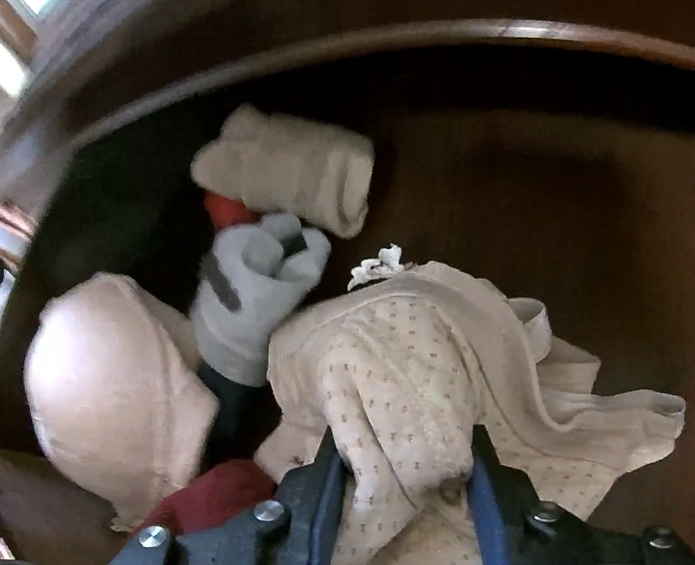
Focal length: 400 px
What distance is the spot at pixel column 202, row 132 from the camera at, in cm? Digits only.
18.3
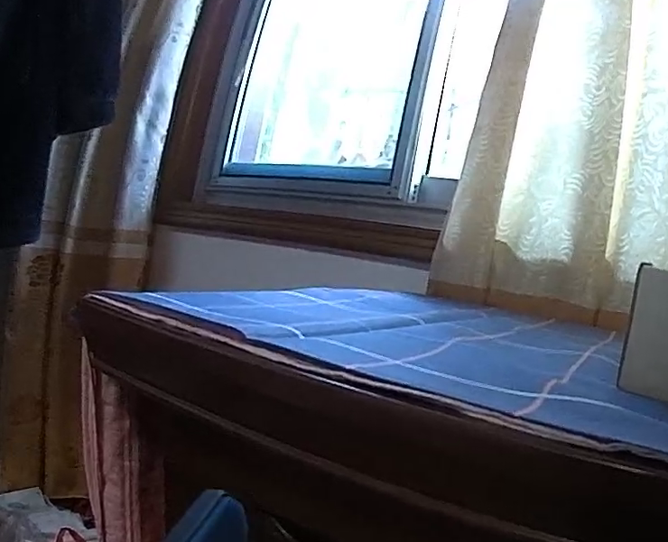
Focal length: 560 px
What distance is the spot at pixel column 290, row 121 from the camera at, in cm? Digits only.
124.9
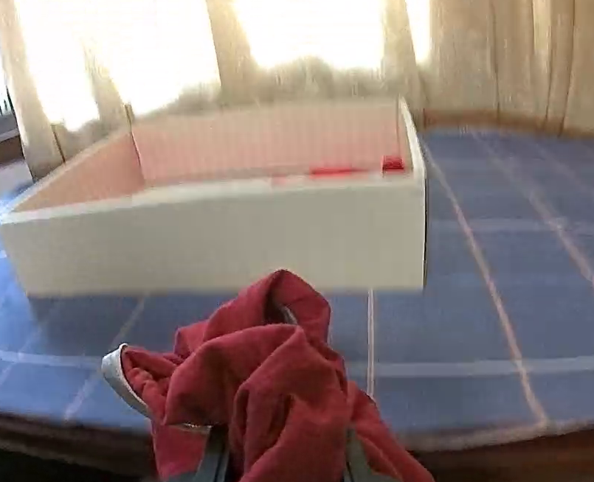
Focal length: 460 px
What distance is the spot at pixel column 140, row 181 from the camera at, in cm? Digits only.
59.4
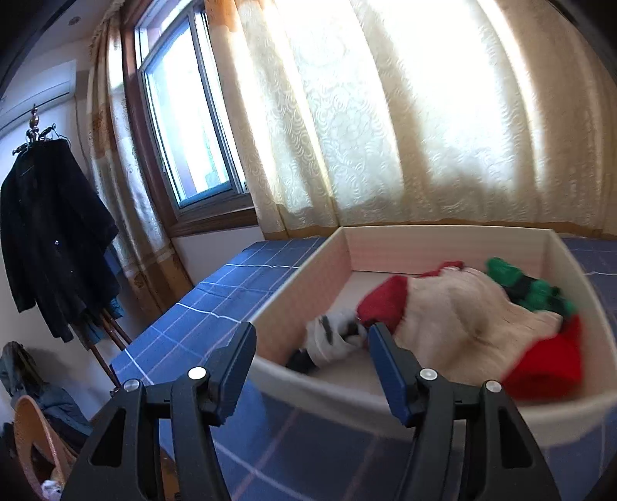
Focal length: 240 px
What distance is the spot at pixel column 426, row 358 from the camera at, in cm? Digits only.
16.4
